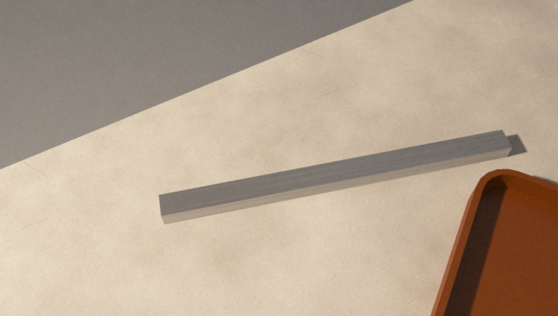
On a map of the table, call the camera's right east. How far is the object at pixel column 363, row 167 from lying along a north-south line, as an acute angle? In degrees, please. 78
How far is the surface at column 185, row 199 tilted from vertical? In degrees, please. 90
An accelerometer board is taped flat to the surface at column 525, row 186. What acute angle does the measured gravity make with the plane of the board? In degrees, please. 0
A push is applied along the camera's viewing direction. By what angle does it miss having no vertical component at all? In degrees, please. 56
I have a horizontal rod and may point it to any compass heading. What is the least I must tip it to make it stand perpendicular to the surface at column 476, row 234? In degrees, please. 90
